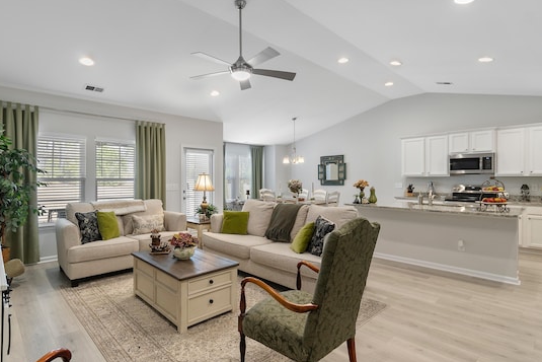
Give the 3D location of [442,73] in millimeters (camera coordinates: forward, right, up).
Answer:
(4773, 2654, 1669)

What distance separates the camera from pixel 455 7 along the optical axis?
8.93 feet

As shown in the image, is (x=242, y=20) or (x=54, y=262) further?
(x=54, y=262)

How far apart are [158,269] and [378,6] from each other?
322cm

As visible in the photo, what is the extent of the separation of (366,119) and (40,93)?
275 inches

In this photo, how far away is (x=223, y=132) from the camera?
7.67 m

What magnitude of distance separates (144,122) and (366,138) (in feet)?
17.9

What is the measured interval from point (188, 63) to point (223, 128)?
3086 mm

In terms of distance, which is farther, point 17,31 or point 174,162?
point 174,162

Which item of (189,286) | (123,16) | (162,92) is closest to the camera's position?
(189,286)

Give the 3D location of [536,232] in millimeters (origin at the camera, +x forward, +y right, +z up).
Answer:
(5138, 4430, -867)

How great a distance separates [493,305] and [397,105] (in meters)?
5.33

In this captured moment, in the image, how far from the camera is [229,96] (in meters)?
5.80

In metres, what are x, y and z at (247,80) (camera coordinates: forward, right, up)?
(3.42, -0.27, 1.14)

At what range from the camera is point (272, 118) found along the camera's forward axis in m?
7.40

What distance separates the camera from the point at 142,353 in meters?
2.22

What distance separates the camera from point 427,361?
7.13 ft

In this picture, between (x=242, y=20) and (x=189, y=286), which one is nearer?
(x=189, y=286)

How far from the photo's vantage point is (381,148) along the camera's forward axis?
772 cm

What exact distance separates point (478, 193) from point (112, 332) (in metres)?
6.36

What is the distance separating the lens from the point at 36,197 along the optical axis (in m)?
4.55

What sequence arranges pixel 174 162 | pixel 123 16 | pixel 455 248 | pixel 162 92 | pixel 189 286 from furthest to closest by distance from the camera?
pixel 174 162, pixel 162 92, pixel 455 248, pixel 123 16, pixel 189 286

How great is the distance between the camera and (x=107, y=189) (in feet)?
17.6
